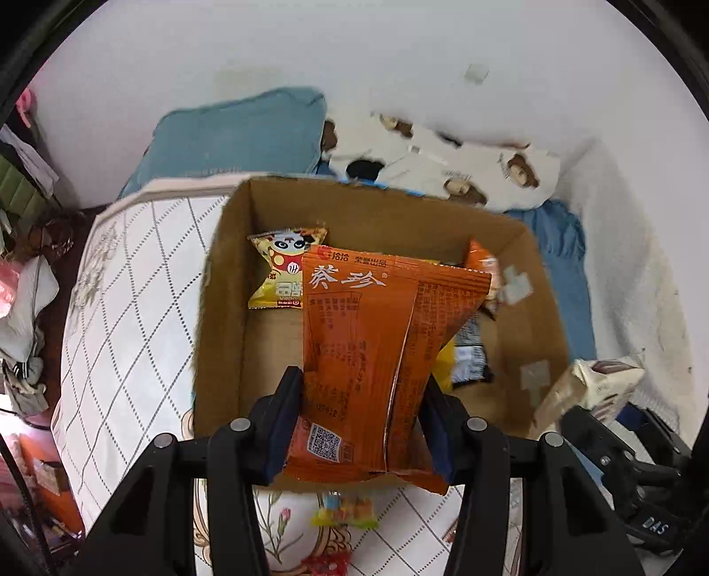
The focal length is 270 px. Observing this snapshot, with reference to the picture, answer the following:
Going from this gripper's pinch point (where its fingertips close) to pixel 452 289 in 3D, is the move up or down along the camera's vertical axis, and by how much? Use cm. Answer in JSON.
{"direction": "up", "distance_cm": 3.8}

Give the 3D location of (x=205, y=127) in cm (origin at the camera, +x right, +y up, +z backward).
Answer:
(-50.4, 59.2, -70.1)

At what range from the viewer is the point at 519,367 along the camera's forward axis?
0.26 metres

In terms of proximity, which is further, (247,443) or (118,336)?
(118,336)

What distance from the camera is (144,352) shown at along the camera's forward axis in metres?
0.22

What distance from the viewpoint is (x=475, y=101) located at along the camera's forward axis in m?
0.73

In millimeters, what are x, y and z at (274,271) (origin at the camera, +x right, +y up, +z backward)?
(-69, 25, -235)

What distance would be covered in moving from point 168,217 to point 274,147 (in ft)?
1.81

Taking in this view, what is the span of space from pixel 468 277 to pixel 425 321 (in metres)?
0.02

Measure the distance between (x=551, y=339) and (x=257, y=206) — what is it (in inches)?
12.46

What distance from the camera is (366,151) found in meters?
0.74

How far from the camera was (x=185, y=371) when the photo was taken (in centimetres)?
22.4

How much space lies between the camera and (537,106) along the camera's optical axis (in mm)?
666

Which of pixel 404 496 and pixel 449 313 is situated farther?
pixel 404 496

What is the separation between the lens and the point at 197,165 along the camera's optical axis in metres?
0.66

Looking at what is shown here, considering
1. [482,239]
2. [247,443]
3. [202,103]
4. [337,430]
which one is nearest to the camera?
[247,443]

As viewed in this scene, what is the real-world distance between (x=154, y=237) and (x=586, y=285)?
1304 millimetres

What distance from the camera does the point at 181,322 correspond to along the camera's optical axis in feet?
0.78

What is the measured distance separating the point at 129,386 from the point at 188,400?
7.7 centimetres

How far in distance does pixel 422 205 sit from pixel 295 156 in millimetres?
607

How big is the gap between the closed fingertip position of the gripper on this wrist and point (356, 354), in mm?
40

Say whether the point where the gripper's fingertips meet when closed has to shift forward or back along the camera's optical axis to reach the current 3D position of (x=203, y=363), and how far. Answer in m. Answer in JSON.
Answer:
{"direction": "forward", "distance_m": 0.030}

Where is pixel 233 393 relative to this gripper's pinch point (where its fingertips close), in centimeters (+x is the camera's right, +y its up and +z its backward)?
(-9.9, -4.3, -7.4)

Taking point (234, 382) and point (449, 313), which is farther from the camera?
point (234, 382)

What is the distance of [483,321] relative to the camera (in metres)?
0.30

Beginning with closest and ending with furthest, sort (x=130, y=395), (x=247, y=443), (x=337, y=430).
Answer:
(x=247, y=443), (x=337, y=430), (x=130, y=395)

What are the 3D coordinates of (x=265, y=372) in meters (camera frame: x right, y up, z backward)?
(-0.078, -0.065, -0.230)
